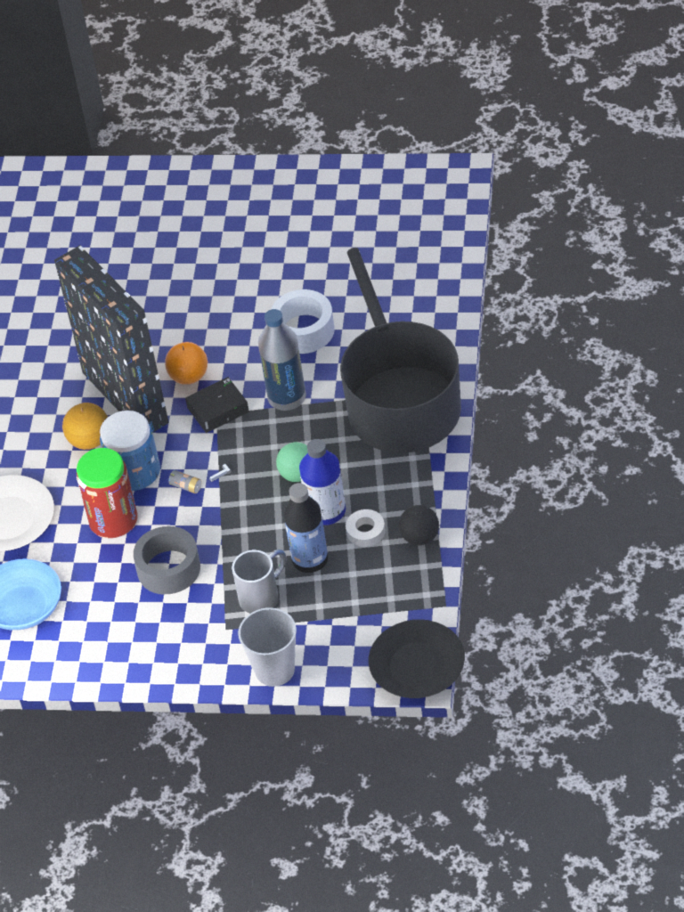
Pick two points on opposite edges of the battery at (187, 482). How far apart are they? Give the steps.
Actual size ≈ 5.6 cm
Edge pixels: (169, 476), (199, 486)
Size in the image = √((199 − 169)² + (486 − 476)²) = 32 px
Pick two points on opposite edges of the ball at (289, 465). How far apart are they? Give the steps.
Actual size ≈ 6.2 cm
Edge pixels: (286, 479), (295, 442)
Size in the image = √((295 − 286)² + (479 − 442)²) = 38 px
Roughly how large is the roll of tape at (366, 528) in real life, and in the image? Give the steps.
Actual size ≈ 6.3 cm
Edge pixels: (346, 528), (384, 528)
Size in the image = 384 − 346 = 38 px
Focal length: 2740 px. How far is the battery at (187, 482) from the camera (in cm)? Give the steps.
Distance from the camera = focal length × actual size ÷ size in the image = 2740 × 5.6 ÷ 32 = 479.5 cm
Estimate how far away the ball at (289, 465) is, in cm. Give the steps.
Distance from the camera = focal length × actual size ÷ size in the image = 2740 × 6.2 ÷ 38 = 447.1 cm
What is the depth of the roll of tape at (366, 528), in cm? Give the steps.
Distance from the camera = focal length × actual size ÷ size in the image = 2740 × 6.3 ÷ 38 = 454.3 cm
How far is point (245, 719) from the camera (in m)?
5.076
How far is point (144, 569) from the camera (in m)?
4.466
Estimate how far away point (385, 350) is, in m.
4.717
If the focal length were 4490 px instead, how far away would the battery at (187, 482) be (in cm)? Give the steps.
Distance from the camera = focal length × actual size ÷ size in the image = 4490 × 5.6 ÷ 32 = 785.8 cm
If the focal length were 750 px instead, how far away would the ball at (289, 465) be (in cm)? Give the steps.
Distance from the camera = focal length × actual size ÷ size in the image = 750 × 6.2 ÷ 38 = 122.4 cm
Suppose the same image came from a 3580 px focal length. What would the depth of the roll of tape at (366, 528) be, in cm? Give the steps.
Distance from the camera = focal length × actual size ÷ size in the image = 3580 × 6.3 ÷ 38 = 593.5 cm
